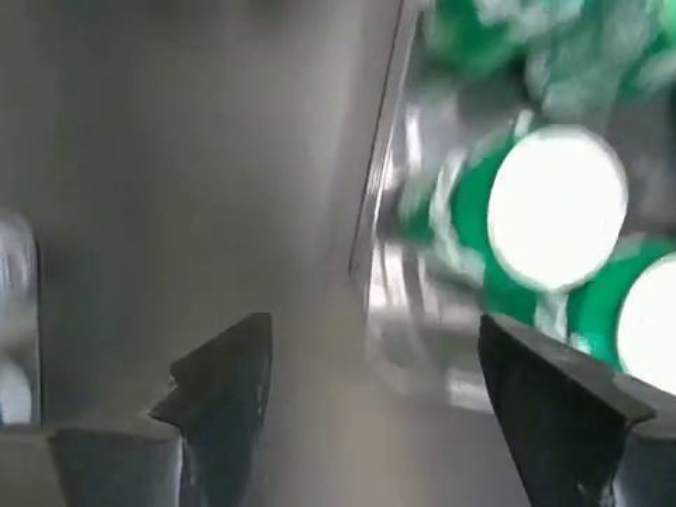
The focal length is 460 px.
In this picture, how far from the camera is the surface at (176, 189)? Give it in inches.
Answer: about 11 in
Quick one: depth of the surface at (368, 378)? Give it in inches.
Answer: about 12 in
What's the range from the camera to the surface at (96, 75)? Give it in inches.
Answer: about 10 in
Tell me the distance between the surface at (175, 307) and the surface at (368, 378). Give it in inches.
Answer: about 5 in
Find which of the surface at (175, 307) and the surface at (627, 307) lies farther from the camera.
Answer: the surface at (175, 307)
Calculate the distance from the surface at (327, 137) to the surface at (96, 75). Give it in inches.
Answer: about 6 in
